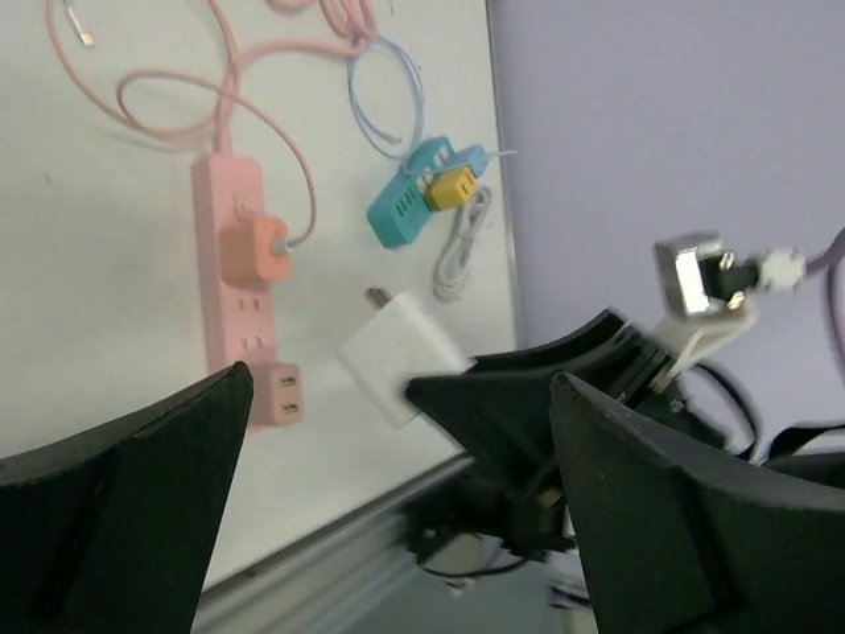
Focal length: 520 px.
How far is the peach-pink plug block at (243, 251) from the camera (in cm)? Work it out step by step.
Physical size ≈ 19.1 cm
Edge pixels: (235, 156), (258, 423)
Size in pixels = √((258 - 235)² + (423 - 156)²) = 268 px
Depth = focal length · physical size / size in pixels = 520 · 19.1 / 268 = 37.1 cm
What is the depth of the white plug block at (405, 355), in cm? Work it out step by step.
Physical size ≈ 5.5 cm
Edge pixels: (365, 392), (440, 325)
Size in pixels = √((440 - 365)² + (392 - 325)²) = 101 px
Depth = focal length · physical size / size in pixels = 520 · 5.5 / 101 = 28.3 cm
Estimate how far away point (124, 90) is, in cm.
33.7
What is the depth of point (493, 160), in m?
0.769
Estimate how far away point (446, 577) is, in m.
0.597
